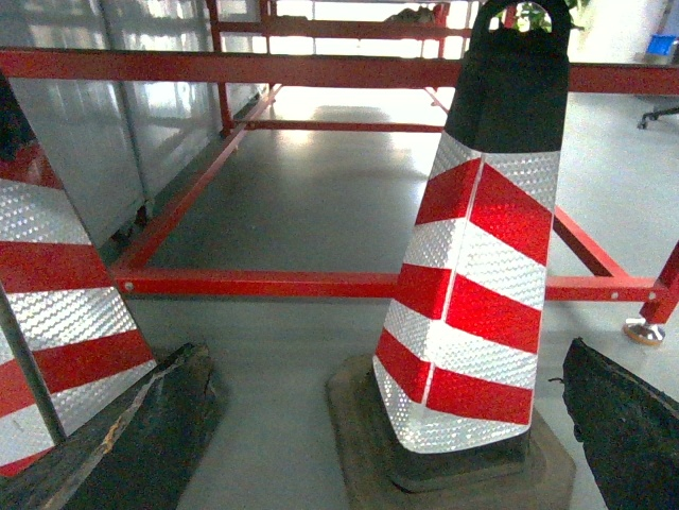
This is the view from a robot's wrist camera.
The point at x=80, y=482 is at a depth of 6.0 cm.
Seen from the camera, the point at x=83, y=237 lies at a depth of 51.1 cm.
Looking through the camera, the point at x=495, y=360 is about 55.0 cm away.
